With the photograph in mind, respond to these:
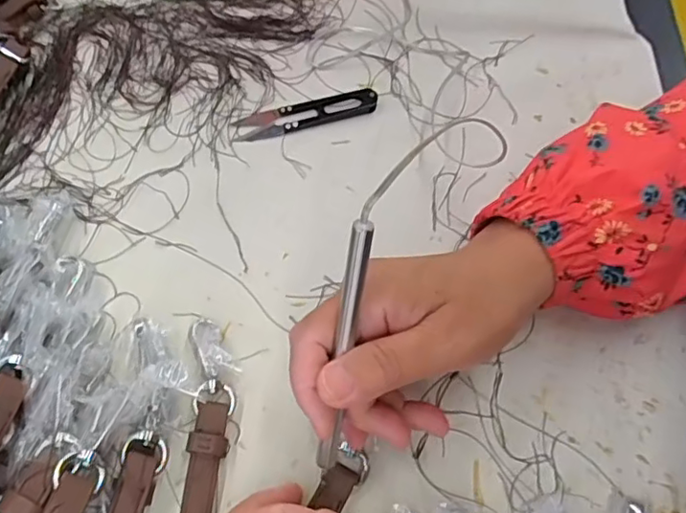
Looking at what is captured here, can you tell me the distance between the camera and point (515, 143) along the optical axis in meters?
0.403

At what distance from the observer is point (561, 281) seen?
293mm

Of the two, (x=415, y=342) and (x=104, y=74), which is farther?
(x=104, y=74)

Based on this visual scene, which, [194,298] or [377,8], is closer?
[194,298]

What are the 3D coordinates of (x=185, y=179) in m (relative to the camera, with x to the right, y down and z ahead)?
(-0.105, -0.051, 0.371)

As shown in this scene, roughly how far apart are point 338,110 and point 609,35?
0.216 meters

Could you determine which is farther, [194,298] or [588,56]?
[588,56]

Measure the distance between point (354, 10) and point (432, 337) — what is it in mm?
290

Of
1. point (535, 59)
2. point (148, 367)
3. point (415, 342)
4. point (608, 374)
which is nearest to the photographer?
point (415, 342)

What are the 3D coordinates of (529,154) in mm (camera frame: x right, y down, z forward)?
(124, -69, 401)

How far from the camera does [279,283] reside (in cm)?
34.5

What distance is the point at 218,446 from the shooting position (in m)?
0.288

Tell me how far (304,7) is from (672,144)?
0.266 meters

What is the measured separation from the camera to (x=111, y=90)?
39.6 centimetres

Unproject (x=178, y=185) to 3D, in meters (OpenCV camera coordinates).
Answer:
(-0.108, -0.047, 0.368)

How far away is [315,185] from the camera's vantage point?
1.239 feet

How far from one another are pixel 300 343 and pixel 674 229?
7.48 inches

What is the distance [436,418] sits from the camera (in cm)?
28.2

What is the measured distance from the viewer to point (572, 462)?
30.8 centimetres

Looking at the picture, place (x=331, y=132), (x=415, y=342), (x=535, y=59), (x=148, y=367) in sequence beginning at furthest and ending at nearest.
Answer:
(x=535, y=59)
(x=331, y=132)
(x=148, y=367)
(x=415, y=342)

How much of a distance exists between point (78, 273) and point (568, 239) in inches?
10.55

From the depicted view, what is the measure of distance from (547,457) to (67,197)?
0.320m

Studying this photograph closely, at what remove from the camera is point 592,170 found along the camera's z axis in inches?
11.68
